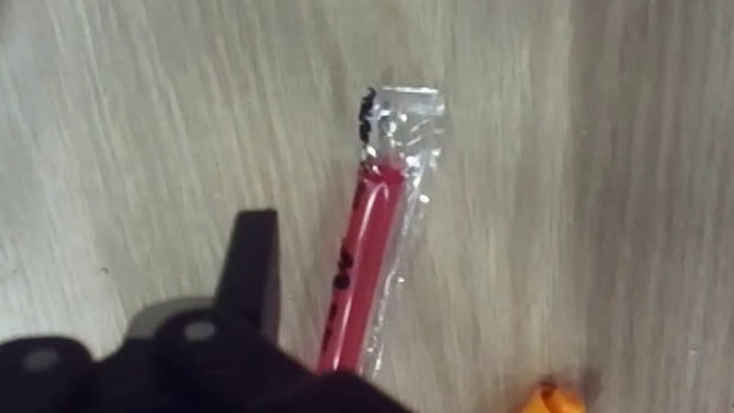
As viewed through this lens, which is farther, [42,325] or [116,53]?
[42,325]

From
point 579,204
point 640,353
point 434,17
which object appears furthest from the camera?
point 640,353

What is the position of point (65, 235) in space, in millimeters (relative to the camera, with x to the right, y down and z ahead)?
(-87, 8, 259)

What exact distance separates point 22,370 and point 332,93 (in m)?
0.147

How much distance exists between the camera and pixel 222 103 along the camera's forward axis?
240mm

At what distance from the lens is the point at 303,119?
24.3cm

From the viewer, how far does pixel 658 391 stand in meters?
0.292

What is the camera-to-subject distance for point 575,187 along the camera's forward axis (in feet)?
0.837

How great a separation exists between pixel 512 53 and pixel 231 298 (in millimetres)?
133

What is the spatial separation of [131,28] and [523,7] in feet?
0.334

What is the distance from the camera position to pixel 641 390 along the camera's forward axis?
0.292 metres

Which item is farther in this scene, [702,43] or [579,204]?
[579,204]

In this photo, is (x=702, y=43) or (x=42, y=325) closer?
(x=702, y=43)

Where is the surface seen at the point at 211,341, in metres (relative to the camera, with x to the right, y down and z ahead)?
(-0.020, 0.017, 0.114)

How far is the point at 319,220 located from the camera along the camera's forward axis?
259 mm

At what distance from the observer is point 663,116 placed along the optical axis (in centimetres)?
24.5

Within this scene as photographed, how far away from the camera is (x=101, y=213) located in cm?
25.6

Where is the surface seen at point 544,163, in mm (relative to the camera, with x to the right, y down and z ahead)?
(50, -12, 251)

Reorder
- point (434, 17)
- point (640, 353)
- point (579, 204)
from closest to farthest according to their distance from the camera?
point (434, 17) < point (579, 204) < point (640, 353)

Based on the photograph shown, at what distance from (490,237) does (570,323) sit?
4.0cm

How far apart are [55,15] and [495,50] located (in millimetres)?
115

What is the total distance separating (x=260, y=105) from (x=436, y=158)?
5.1 centimetres

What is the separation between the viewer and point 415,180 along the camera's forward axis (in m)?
0.252
